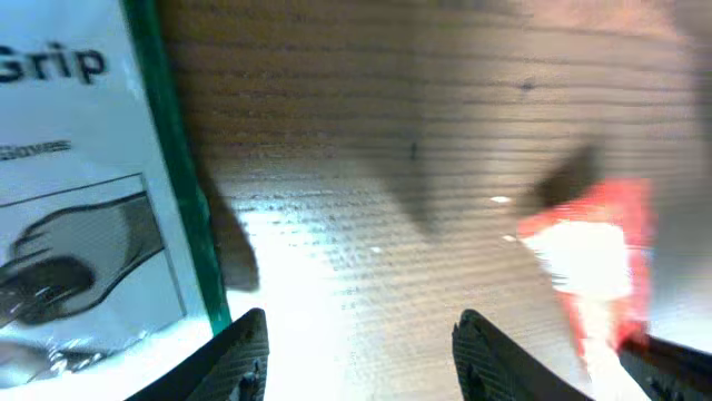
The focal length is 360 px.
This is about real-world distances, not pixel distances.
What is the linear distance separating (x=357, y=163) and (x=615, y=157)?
0.10 m

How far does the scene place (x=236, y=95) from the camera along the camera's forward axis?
0.08 meters

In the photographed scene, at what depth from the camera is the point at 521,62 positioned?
98 mm

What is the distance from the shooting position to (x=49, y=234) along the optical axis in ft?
0.22

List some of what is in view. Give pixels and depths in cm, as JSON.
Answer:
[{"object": "packet", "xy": [595, 262], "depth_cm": 14.3}]

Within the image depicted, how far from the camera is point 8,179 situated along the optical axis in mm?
62

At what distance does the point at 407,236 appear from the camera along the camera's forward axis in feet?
0.37

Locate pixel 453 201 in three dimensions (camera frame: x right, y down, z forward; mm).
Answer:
(29, 0, 111)

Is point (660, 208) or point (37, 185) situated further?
point (660, 208)

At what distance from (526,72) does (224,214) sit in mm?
90

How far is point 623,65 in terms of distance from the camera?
0.362 feet

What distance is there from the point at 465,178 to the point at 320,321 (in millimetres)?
63

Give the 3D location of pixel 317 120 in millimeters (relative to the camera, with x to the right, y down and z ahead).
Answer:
(-10, -19, 87)

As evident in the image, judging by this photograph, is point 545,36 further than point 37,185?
Yes

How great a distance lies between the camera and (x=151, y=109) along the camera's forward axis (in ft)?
0.23

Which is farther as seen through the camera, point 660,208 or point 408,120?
point 660,208

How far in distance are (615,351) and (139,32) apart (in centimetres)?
22.2

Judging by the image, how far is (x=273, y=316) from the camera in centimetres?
10.8
